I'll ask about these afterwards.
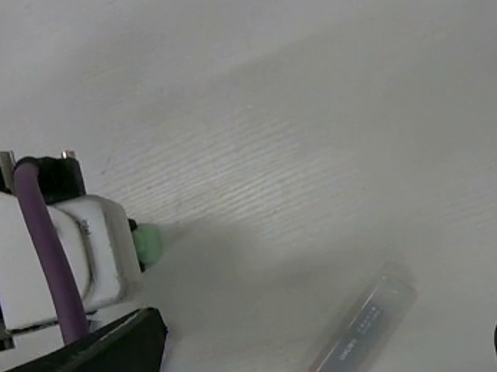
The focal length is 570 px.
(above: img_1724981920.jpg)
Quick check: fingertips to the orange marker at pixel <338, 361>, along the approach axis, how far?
about 3.4 inches
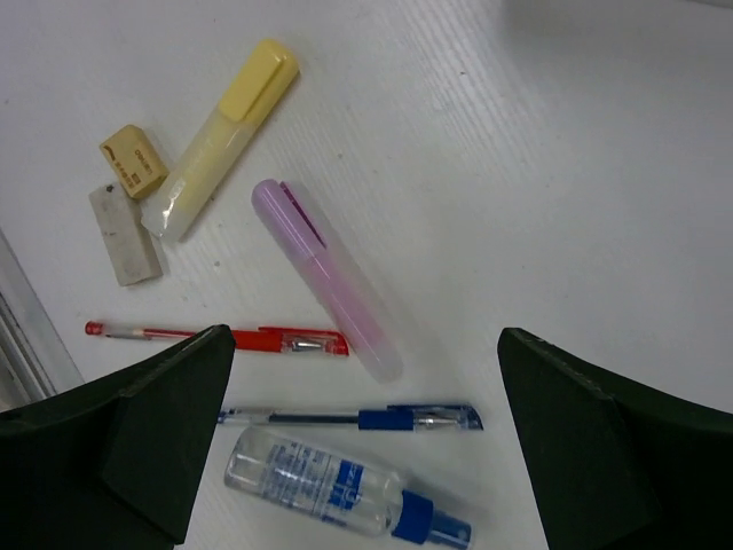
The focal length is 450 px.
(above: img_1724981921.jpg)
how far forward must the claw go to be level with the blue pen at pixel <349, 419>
about 0.7 inches
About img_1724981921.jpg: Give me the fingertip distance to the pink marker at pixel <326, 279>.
about 3.7 inches
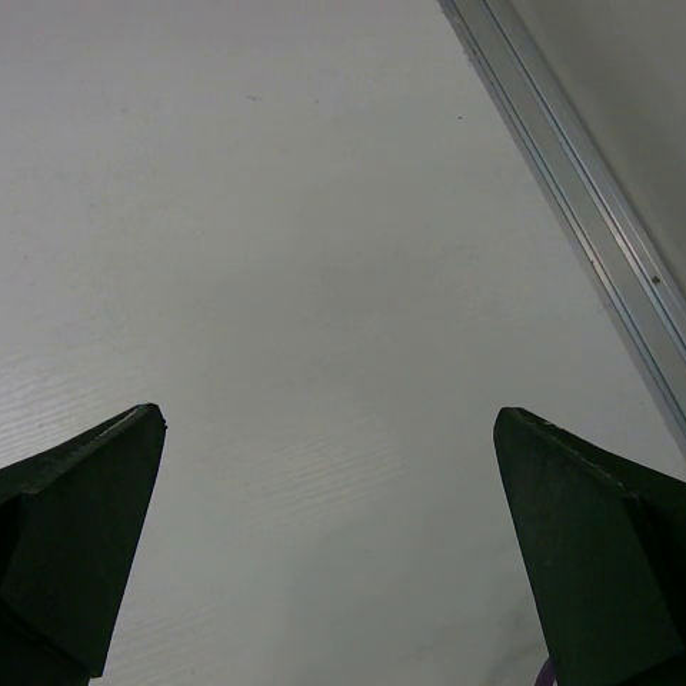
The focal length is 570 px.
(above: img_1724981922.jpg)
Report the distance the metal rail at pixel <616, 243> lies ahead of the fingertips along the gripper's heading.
about 9.4 inches
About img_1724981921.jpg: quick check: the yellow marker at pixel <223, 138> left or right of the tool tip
left
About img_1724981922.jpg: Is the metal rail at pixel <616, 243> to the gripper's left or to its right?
right
